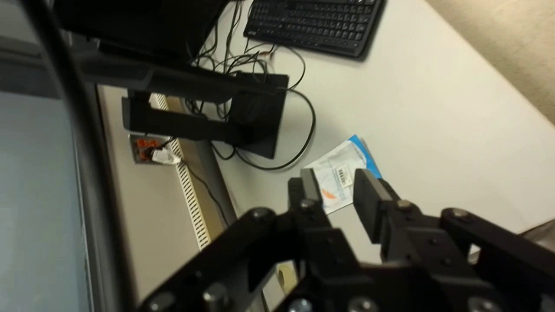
Between the surface at <112, 113> and the surface at <228, 44>, the nearer to the camera turns out to be the surface at <112, 113>.
Between the surface at <267, 206> and the surface at <386, 172>, the one closer to the camera is the surface at <386, 172>.
Of the surface at <513, 122> and the surface at <242, 70>, the one farther from the camera is the surface at <242, 70>.
The vector from the surface at <112, 113> to the surface at <207, 171> has a length of 358 mm.
